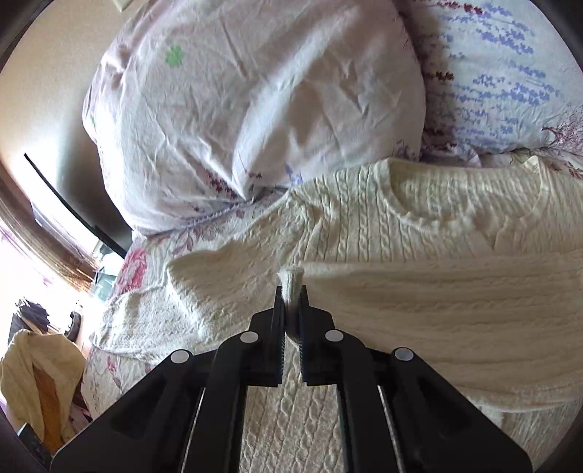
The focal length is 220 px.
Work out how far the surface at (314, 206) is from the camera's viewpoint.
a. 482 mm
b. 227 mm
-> b. 227 mm
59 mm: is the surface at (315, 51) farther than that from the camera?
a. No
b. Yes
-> b. Yes
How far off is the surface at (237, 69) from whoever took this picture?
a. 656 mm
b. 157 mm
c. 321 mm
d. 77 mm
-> b. 157 mm
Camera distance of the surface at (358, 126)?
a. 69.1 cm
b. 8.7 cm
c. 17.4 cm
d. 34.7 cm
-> c. 17.4 cm
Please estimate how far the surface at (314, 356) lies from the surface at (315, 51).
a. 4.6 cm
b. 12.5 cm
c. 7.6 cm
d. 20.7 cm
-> d. 20.7 cm
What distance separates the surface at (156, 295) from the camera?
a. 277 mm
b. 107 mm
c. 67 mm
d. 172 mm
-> a. 277 mm
